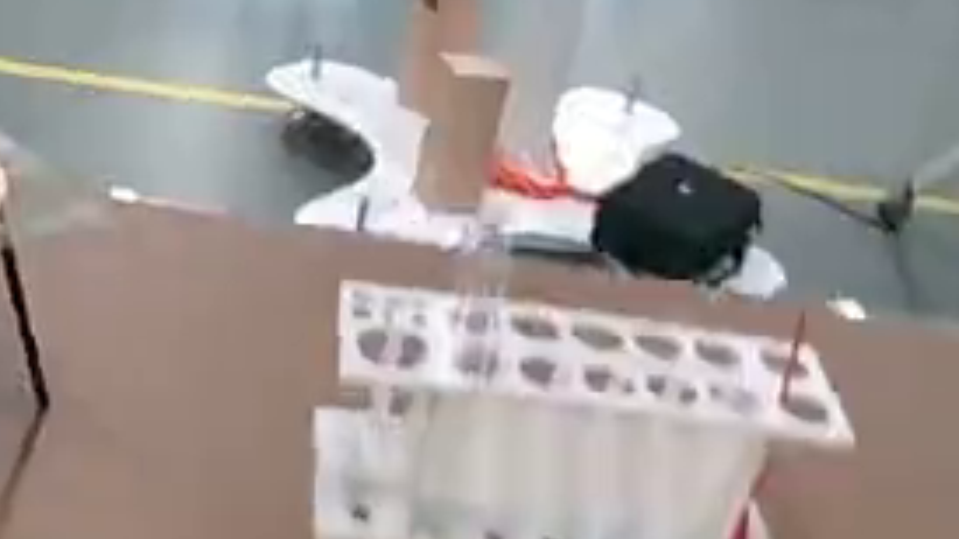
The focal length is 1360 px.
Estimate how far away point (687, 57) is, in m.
3.519
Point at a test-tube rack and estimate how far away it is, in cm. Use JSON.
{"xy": [523, 432], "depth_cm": 57.9}
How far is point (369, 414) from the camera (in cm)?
68.0
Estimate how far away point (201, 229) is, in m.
0.819
